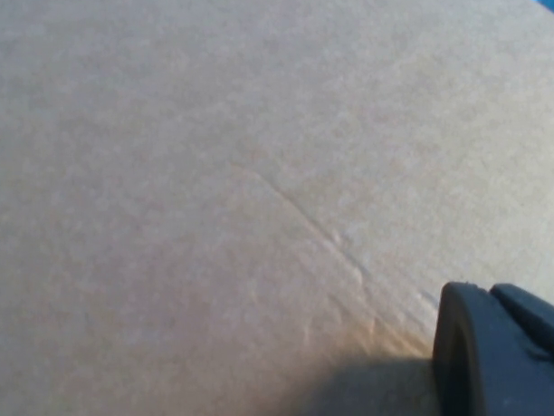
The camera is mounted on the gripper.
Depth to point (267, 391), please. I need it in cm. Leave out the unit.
12.0
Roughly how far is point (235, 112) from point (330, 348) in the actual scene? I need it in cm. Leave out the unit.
7.5
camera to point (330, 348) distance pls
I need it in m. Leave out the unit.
0.128
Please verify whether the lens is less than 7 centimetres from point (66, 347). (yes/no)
no
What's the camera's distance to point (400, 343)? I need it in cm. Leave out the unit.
13.2
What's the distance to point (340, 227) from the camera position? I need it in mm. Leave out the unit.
148
